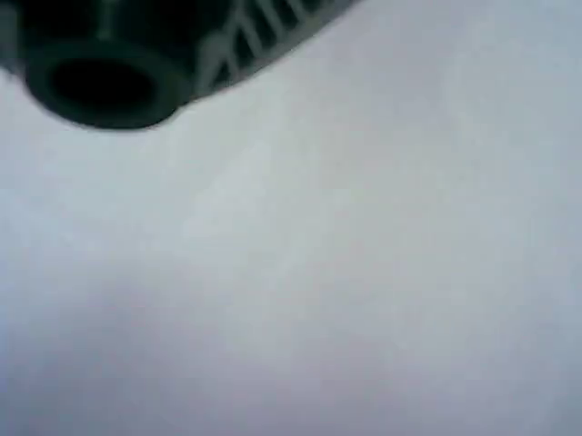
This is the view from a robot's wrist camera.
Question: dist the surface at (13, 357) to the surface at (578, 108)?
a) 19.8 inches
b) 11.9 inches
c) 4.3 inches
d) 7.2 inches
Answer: b)

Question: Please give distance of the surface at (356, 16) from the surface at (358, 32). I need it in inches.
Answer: 0.2 inches

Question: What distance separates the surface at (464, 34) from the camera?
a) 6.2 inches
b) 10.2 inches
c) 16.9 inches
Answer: a)

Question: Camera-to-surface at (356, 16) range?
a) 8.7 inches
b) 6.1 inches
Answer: b)

